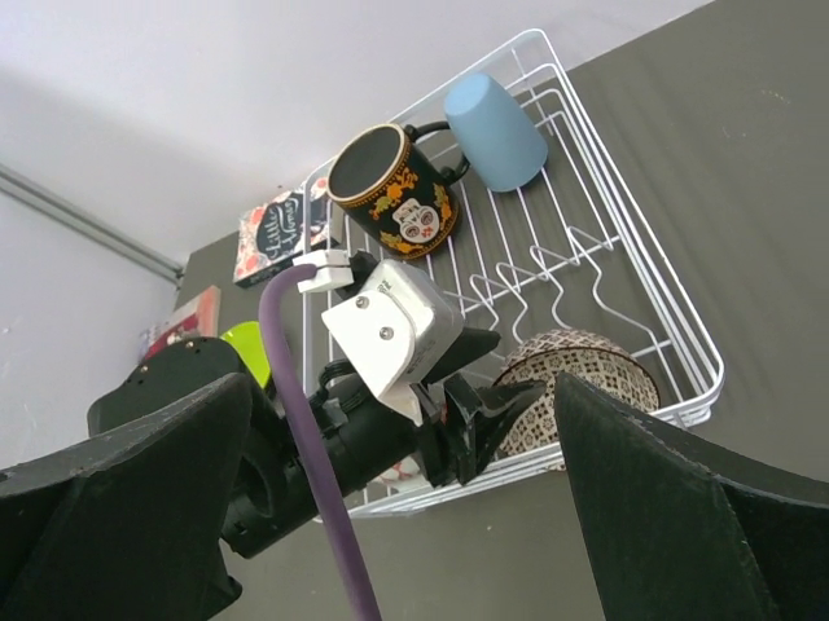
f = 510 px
1. I'm trying to figure out where the black mug is compared to the tips of the gripper fingers. Can you give me x, y, z in inches? The axes follow the camera: x right, y up, z forward.
(-1.0, 5.8, 13.3)
2. What is the position of the pale blue cup relative to the gripper's fingertip point, as x, y, z in inches with camera axes x right, y up, z forward?
(3.4, 7.5, 13.5)
